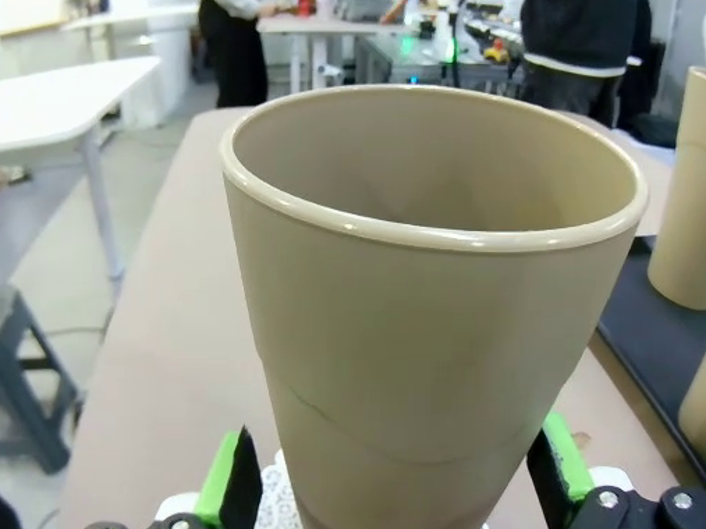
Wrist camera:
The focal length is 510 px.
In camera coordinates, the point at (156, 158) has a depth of 2.90 m.
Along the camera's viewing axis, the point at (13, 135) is 0.66 m out.
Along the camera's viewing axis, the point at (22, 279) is 1.79 m out.
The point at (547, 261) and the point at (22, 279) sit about 2.22 m from each other.
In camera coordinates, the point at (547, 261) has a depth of 0.07 m.
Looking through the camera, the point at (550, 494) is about 0.11 m away.
